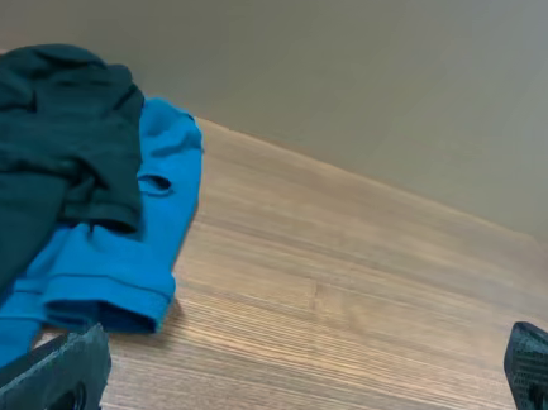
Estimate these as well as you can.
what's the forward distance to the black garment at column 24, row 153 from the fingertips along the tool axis ~23.1cm
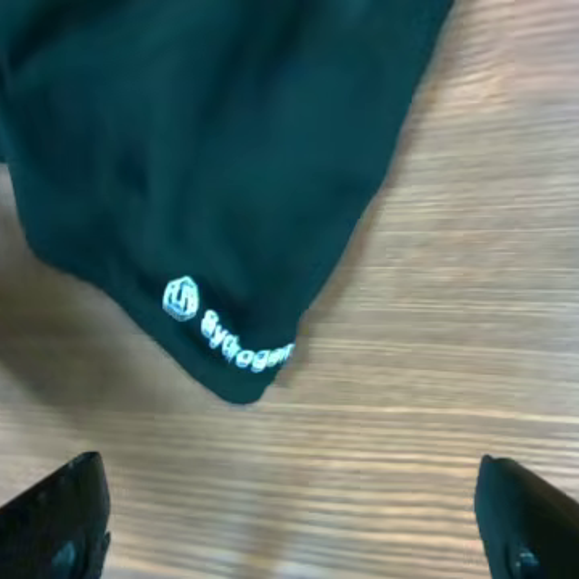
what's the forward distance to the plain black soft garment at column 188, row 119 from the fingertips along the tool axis ~14.9cm
